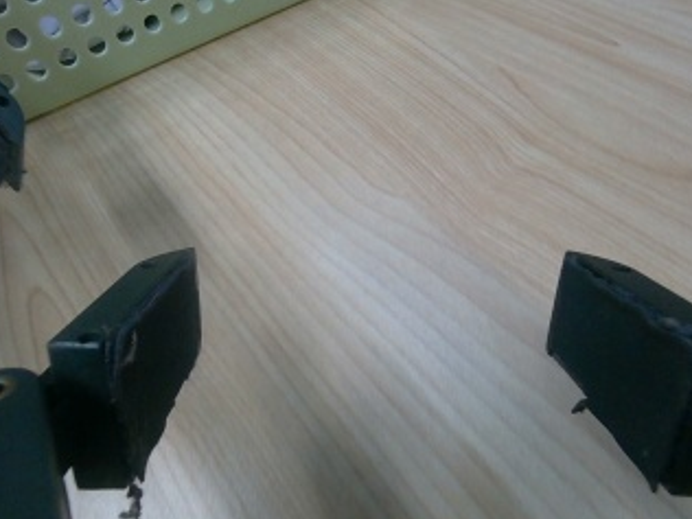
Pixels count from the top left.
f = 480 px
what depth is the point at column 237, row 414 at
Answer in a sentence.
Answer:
From where the picture was taken, the point at column 237, row 414 is about 14.0 cm away.
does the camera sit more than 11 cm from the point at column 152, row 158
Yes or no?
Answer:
yes
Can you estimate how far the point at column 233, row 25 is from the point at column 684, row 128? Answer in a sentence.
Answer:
The straight-line distance between the point at column 684, row 128 and the point at column 233, row 25 is 22.8 cm.
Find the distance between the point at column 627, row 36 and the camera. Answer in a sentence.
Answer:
Along the camera's viewing axis, the point at column 627, row 36 is 24.7 cm out.
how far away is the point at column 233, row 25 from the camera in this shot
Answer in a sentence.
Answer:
From where the picture was taken, the point at column 233, row 25 is about 26.5 cm away.
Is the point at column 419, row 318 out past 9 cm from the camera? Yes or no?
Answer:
yes
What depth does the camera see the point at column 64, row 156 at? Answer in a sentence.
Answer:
The point at column 64, row 156 sits 21.3 cm from the camera.
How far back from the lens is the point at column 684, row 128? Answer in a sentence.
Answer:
The z-distance from the camera to the point at column 684, row 128 is 20.4 cm.
